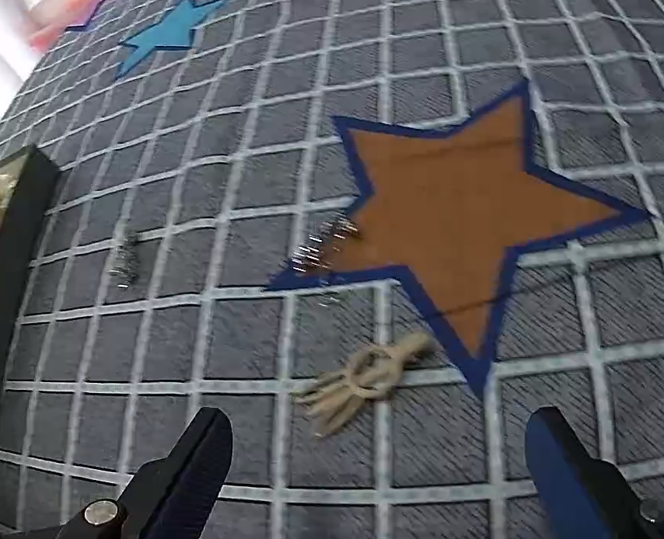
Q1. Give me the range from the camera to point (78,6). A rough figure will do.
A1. Close to 111 centimeters.

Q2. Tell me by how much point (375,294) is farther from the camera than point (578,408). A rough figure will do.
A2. by 5 centimeters

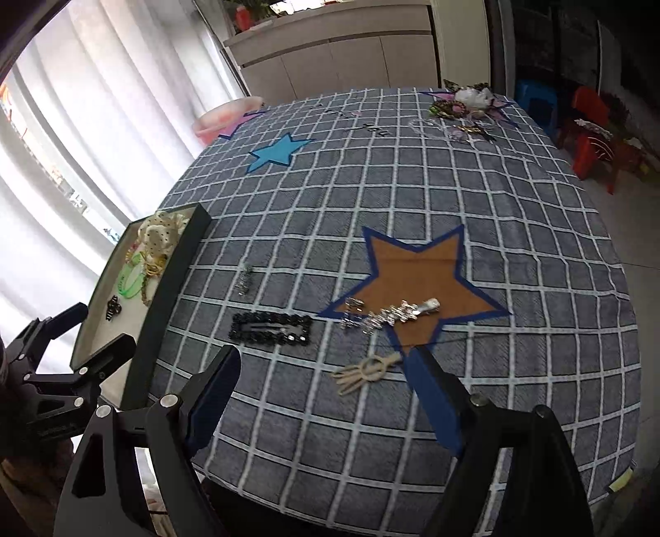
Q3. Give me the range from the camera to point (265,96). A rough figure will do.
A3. Close to 126 centimeters.

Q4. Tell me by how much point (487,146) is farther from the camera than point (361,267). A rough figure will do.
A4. by 5 centimeters

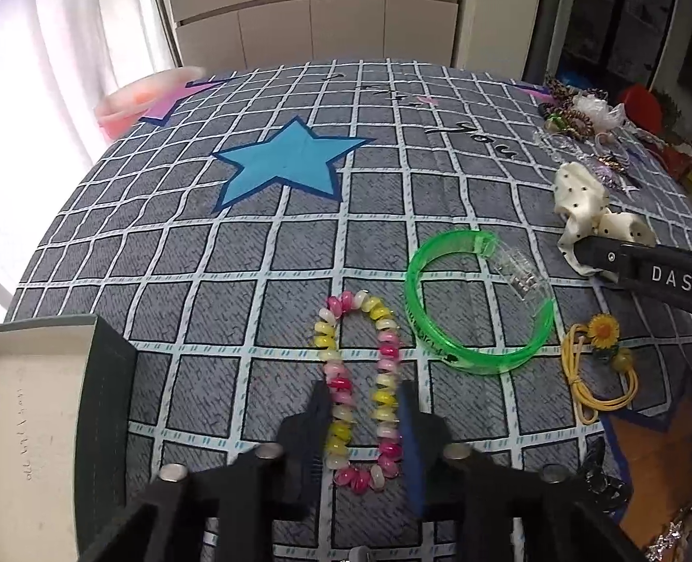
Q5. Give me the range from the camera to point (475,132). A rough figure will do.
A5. Close to 26 centimeters.

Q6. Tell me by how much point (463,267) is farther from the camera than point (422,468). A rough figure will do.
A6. by 9 centimeters

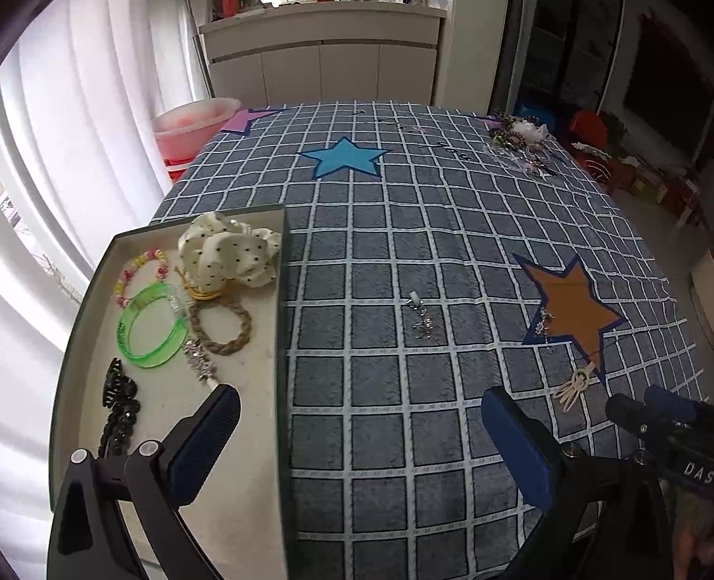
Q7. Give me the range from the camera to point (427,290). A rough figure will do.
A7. Close to 24 centimeters.

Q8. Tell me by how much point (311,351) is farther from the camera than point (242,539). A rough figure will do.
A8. by 9 centimeters

